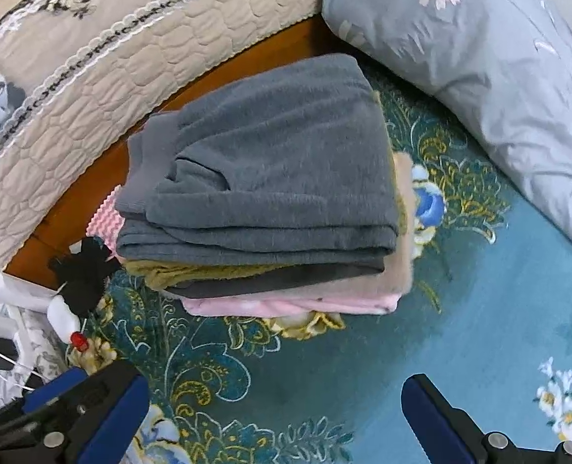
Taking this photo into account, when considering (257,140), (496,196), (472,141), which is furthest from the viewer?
(472,141)

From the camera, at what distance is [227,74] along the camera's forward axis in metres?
0.518

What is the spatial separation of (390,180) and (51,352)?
543 millimetres

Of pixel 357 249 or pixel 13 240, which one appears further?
pixel 13 240

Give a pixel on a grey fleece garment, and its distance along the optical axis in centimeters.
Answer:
(273,160), 23.2 centimeters

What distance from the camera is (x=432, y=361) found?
1.097 feet

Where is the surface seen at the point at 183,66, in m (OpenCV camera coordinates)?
(-0.162, -0.282, 0.431)

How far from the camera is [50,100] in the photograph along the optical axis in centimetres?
29.3

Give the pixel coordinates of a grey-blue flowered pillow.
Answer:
(515, 66)

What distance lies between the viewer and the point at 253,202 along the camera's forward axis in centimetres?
21.2

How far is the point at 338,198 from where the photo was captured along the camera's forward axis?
0.672 ft

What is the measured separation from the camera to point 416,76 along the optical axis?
502 millimetres

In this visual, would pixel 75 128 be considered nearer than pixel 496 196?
Yes

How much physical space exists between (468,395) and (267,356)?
27.9cm

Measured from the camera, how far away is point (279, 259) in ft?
0.763

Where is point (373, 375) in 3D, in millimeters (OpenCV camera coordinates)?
(112, 176, 339)

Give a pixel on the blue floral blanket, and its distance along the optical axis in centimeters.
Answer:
(317,383), 34.5 centimeters

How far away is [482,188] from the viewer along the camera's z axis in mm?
446

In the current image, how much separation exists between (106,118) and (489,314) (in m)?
0.627

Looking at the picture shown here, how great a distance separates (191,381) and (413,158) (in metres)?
0.500
